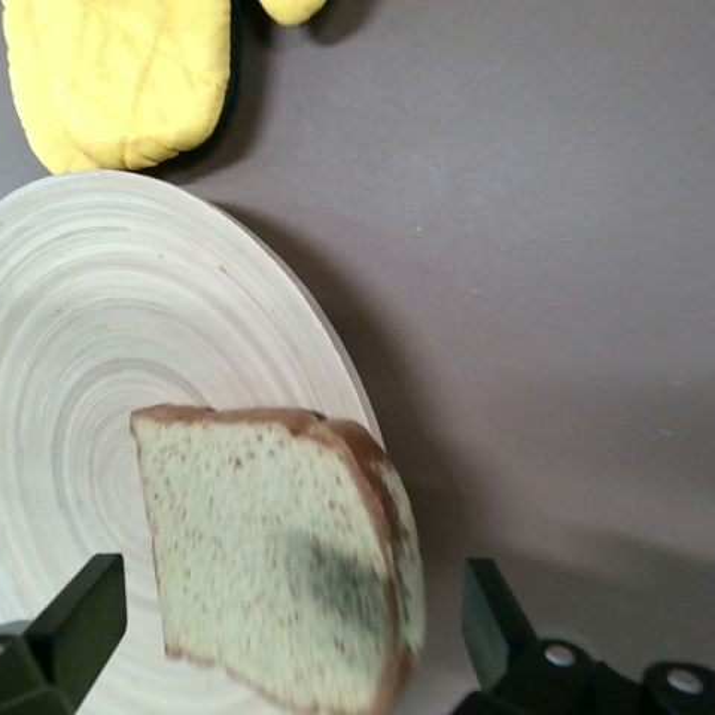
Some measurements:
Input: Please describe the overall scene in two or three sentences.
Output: Sliced bread with a brown crust rests on a pale, round plate, extending over its edge, and the plate sits on a plain greyish-brown surface. A yellow, quilted fabric item is partly visible near the top left. The dark jaws of a gripper appear on either side of the bread at the bottom of the view.
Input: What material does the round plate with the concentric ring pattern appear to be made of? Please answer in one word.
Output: Wood
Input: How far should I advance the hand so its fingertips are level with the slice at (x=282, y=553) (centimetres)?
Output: 3.8 cm
